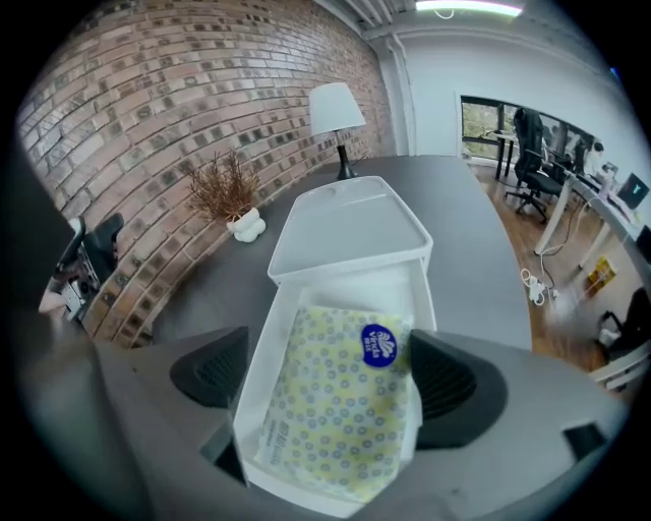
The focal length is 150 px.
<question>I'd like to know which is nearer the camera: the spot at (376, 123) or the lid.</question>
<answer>The lid.</answer>
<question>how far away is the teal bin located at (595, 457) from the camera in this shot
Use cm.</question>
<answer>I can't tell, because I don't see any teal bin.</answer>
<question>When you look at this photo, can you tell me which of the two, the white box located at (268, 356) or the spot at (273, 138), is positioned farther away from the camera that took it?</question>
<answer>The spot at (273, 138).</answer>
